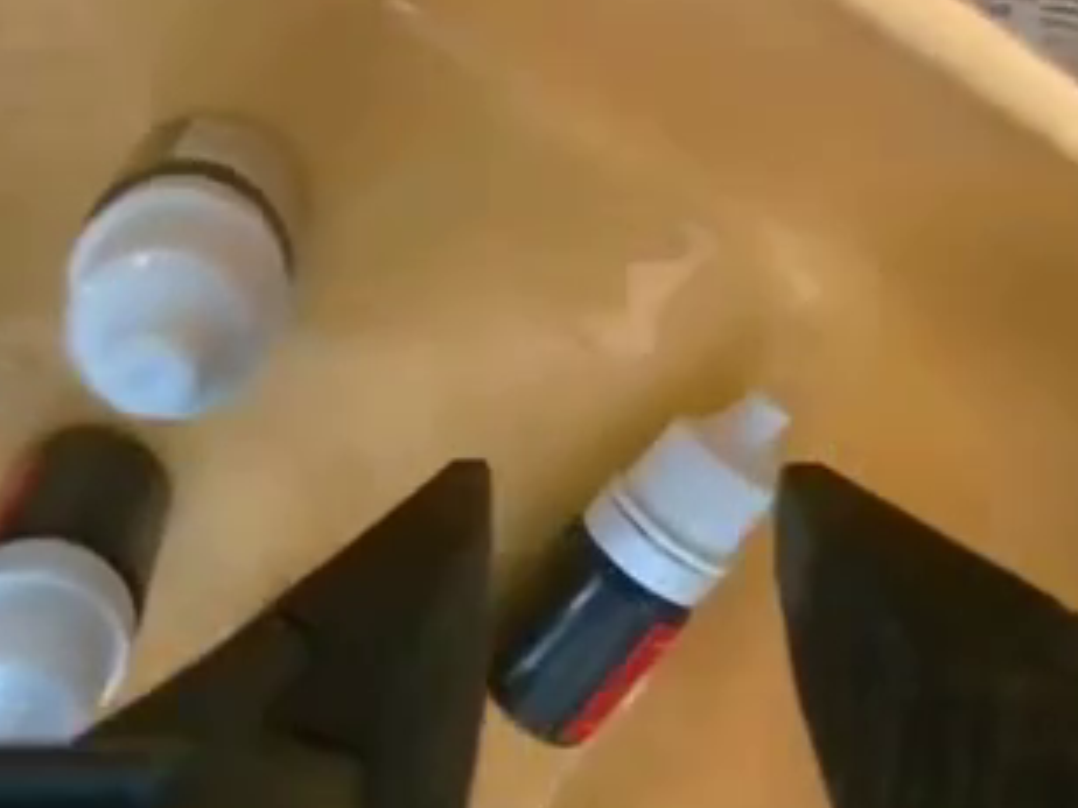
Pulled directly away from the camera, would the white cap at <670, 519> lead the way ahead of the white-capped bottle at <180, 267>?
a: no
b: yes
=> b
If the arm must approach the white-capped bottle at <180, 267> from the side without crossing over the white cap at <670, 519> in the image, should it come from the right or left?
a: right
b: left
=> b
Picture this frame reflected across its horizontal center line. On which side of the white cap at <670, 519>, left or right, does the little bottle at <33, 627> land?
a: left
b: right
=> a
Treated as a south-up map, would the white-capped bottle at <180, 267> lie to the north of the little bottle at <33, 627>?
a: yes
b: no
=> b
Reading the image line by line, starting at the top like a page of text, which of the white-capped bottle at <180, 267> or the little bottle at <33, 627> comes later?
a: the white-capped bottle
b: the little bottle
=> b
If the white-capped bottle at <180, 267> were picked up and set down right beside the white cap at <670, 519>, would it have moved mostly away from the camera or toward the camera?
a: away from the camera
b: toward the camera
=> a
